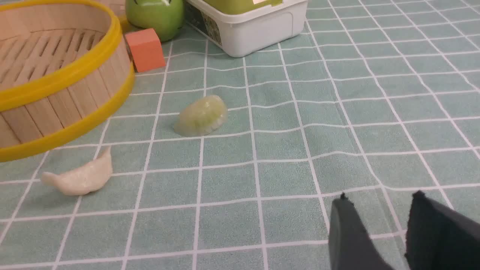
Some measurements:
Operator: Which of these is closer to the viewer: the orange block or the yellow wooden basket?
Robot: The yellow wooden basket
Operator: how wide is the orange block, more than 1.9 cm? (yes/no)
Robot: Yes
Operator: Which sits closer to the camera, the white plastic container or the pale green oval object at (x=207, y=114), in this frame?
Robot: The pale green oval object
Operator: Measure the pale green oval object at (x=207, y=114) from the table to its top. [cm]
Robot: 2.3 cm
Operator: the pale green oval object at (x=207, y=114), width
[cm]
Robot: 3.2 cm
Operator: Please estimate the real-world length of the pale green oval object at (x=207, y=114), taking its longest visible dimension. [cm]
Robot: 5.4 cm
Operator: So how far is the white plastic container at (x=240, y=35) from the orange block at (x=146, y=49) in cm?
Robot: 11.2 cm
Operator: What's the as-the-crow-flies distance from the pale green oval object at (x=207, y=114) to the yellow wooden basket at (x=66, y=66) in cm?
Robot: 13.0 cm
